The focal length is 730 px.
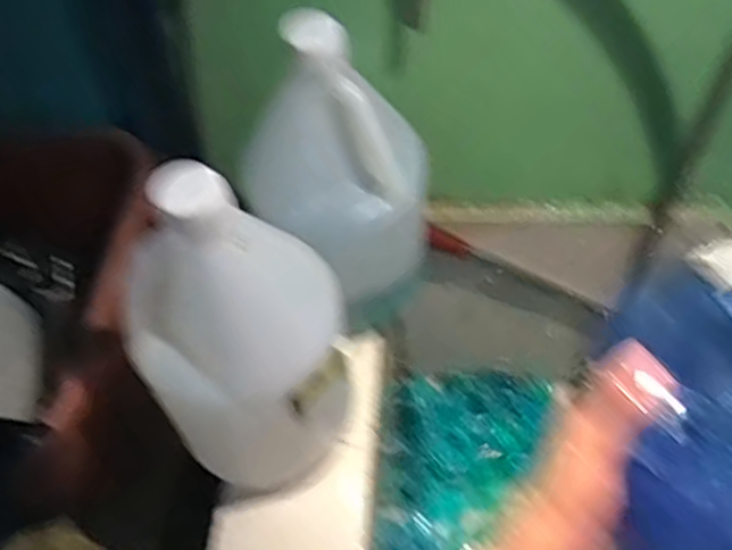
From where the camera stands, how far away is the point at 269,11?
0.615 m

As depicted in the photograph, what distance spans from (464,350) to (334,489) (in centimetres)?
45.0

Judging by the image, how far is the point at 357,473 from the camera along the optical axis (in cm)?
62.3

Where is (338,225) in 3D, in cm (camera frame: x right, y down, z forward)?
(-2.2, -4.0, 58.7)

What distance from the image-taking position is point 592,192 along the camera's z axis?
0.779m

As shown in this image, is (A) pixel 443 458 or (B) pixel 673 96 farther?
(A) pixel 443 458

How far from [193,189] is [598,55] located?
1.294ft

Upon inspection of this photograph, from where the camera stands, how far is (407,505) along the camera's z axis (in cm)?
94.8

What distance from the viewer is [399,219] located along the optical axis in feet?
1.904

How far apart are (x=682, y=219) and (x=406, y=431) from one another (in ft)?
1.512

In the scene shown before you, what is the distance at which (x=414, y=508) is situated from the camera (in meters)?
0.946

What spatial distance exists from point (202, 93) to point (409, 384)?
0.557 metres

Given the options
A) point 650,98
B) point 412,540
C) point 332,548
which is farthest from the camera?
point 412,540

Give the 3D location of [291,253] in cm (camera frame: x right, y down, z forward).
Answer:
(-5.1, -1.5, 50.3)

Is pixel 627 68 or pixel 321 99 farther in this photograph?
pixel 627 68

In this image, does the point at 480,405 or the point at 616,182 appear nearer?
the point at 616,182

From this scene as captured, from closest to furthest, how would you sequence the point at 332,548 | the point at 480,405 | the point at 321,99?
the point at 321,99
the point at 332,548
the point at 480,405

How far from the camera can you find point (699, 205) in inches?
29.31

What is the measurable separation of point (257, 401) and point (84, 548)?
306 mm

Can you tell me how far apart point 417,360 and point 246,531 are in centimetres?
50.8

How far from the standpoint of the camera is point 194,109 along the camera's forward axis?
2.152 ft

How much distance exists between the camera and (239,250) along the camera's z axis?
44.6 cm

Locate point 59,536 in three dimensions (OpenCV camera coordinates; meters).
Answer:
(-0.282, 0.241, 0.672)
